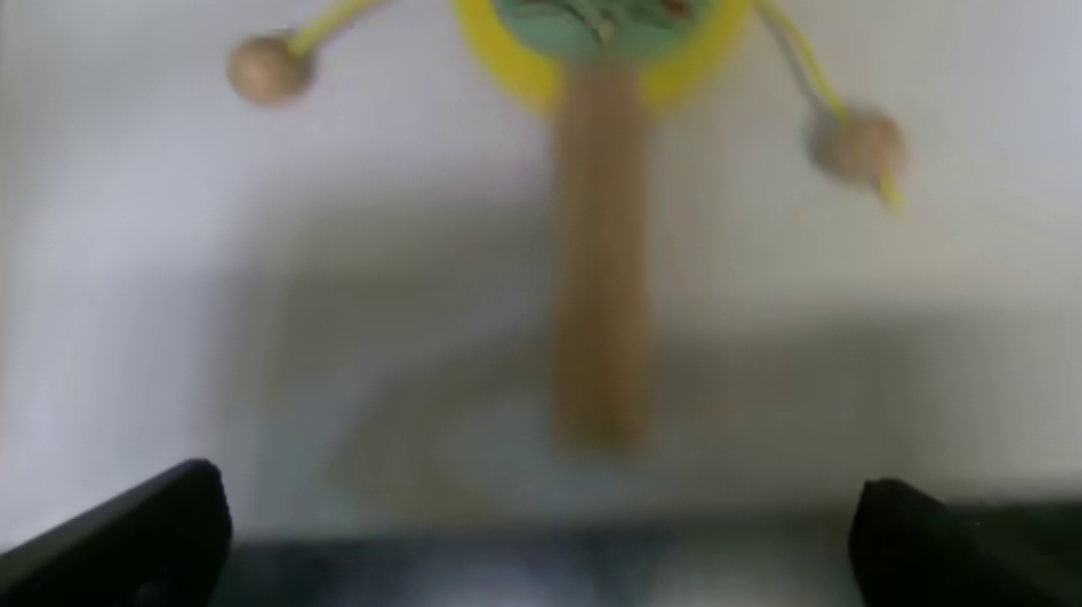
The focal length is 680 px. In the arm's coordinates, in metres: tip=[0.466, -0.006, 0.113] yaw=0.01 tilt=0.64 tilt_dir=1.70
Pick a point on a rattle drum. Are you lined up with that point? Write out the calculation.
Rattle drum: at (597, 206)
Spot straight below the gripper: (559, 464)
Offset right in the picture ≈ 0.006 m
Offset up in the picture ≈ 0.044 m
Picture right, in the arm's axes = (cos(yaw), sin(yaw)) = (cos(0.01), sin(0.01)) = (1.000, 0.010)
Picture up, in the arm's axes = (-sin(yaw), cos(yaw)) = (-0.010, 1.000)
Move = offset right · picture right + offset up · picture up = 0.006 · (1.000, 0.010) + 0.044 · (-0.010, 1.000) = (0.006, 0.044) m
Target = tip + move = (0.466, -0.006) + (0.006, 0.044) = (0.472, 0.038) m
Distance to move = √(0.006² + 0.044²) = 0.044 m
Lined up (within 0.02 m)? 0.044 ≥ 0.02, so no
